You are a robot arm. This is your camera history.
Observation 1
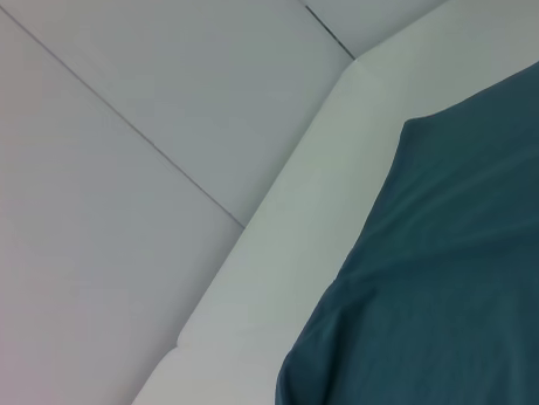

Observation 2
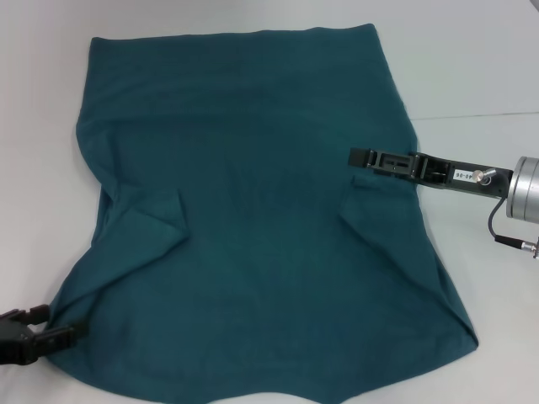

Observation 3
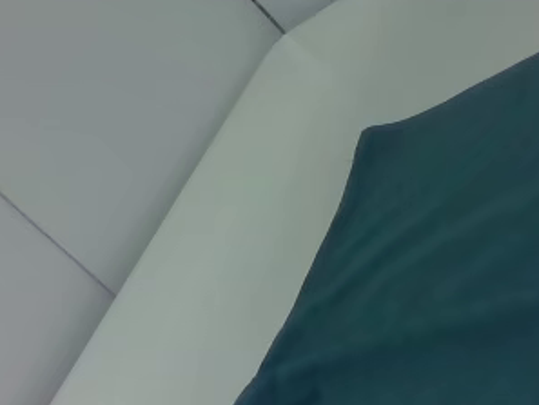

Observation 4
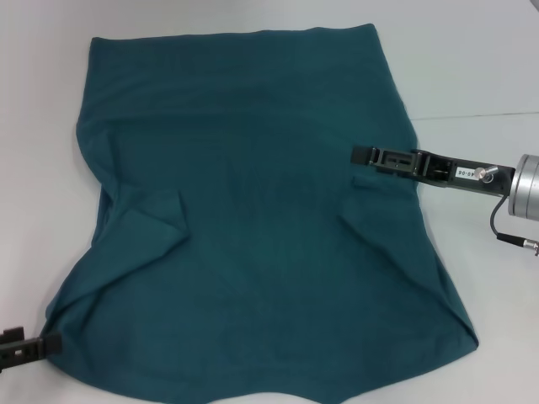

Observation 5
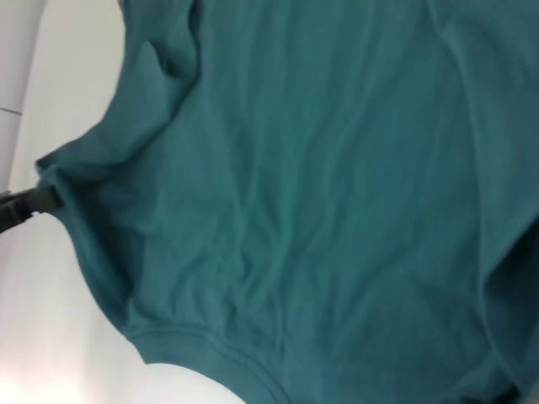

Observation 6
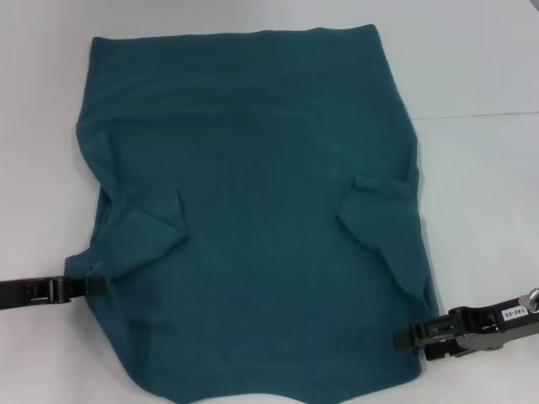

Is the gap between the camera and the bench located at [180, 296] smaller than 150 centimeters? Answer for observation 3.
Yes.

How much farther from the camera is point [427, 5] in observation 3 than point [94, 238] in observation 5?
49.5 centimeters.

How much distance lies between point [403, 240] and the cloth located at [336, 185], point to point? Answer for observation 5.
5.2 centimeters.

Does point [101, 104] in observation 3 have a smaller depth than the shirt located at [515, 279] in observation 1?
No.

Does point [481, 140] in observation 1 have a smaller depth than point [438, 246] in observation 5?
No.

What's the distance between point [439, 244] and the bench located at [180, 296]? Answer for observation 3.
32.0 centimeters.

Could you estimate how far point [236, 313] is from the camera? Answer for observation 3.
77.9 centimeters.

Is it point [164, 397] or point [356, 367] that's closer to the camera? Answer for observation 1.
Point [356, 367].

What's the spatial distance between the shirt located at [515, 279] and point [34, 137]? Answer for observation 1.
64.2 centimeters.

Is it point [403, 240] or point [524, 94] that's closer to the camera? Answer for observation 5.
Point [524, 94].

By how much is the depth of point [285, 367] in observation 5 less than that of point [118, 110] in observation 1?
69.5 centimeters.

